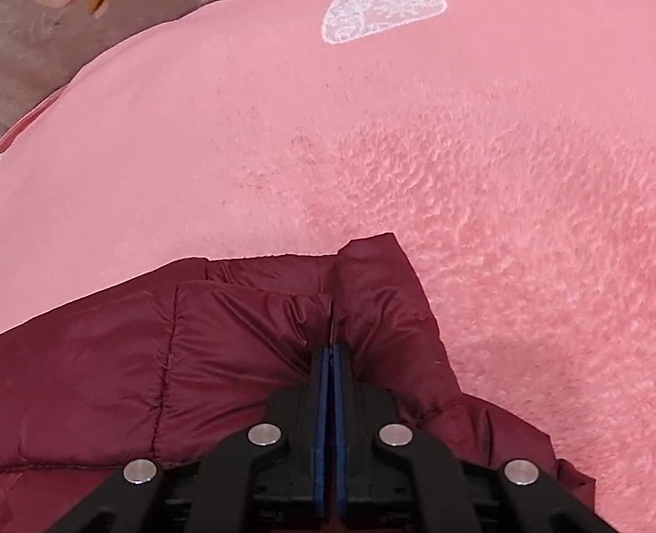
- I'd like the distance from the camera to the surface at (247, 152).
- 8.6 in
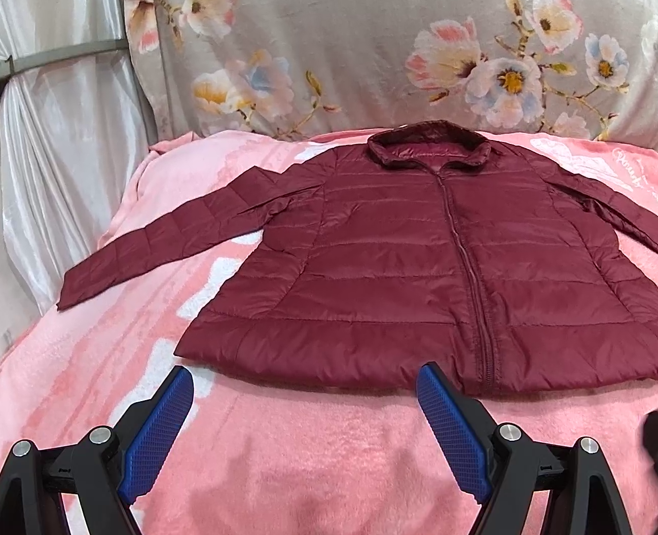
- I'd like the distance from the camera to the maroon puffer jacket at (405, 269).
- 11.6 in
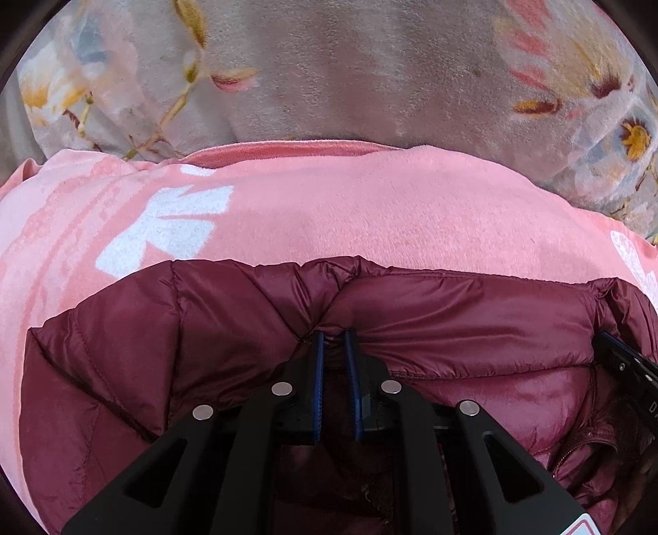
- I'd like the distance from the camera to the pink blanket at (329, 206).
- 6.3 in
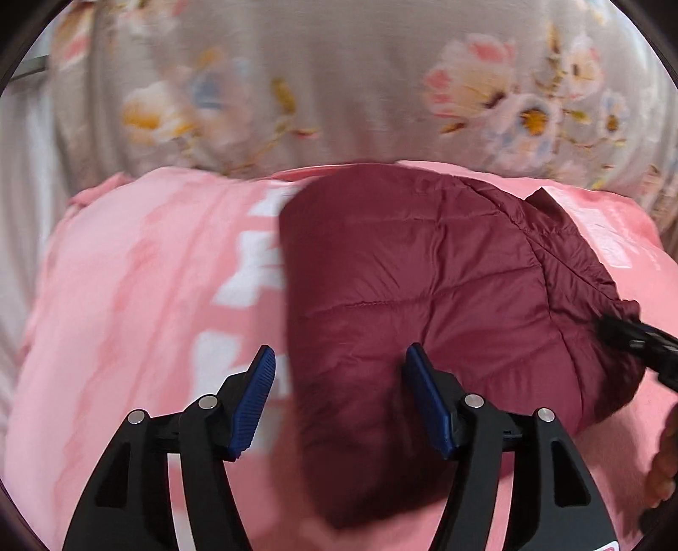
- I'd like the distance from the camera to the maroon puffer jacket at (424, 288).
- 5.4 in
